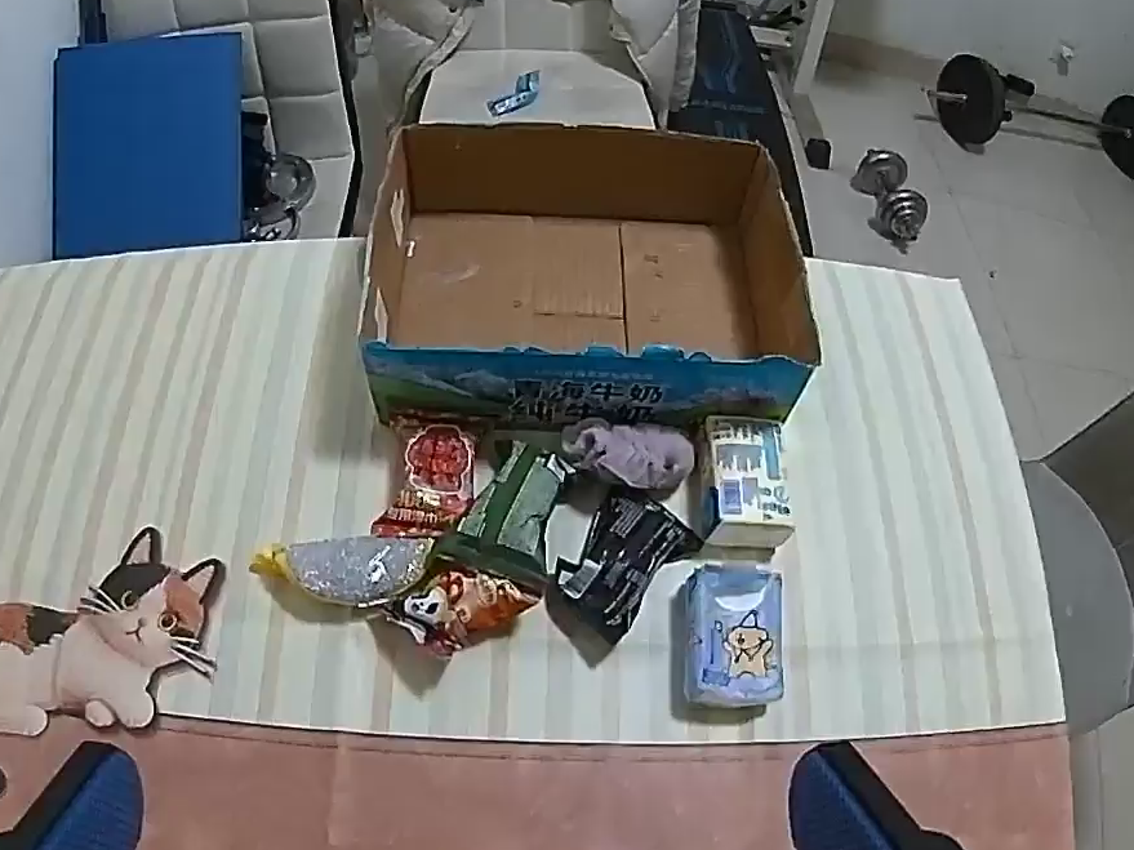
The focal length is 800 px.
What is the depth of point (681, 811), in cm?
51.7
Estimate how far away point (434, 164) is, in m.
0.688
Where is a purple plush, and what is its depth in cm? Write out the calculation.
Pixel: (631, 454)
Endpoints: (564, 431), (692, 472)
Size in pixels = √((692 − 564)² + (472 − 431)²) = 134 px
Actual size ≈ 10.4 cm
Depth = focal length × actual size / size in pixels = 800 × 10.4 / 134 = 62.1 cm
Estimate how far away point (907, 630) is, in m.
0.564
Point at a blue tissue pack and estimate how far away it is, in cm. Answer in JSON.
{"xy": [734, 641], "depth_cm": 54.2}
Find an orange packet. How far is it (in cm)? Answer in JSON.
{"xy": [468, 606], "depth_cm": 54.7}
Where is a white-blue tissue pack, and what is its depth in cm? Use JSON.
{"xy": [748, 484], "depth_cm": 57.5}
